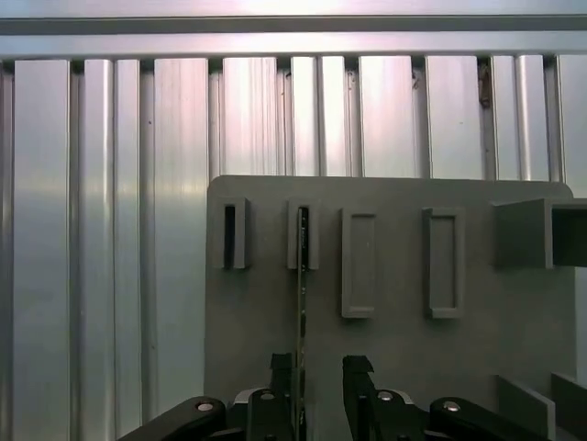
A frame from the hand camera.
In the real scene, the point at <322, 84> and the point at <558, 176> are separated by 15 cm, point to point.
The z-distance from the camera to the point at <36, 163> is 21 cm.
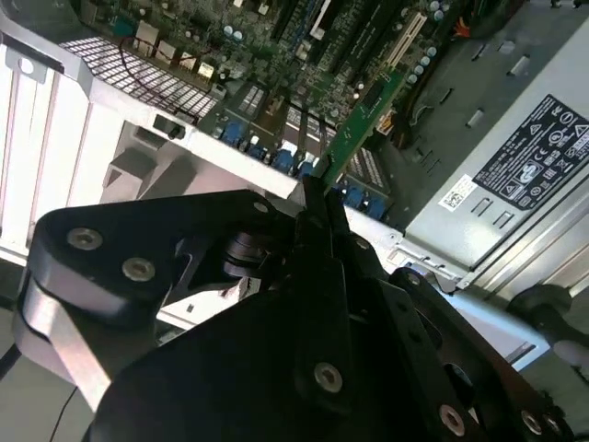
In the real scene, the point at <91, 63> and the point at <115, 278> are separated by 25 cm, point to point.
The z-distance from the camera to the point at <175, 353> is 6 cm.
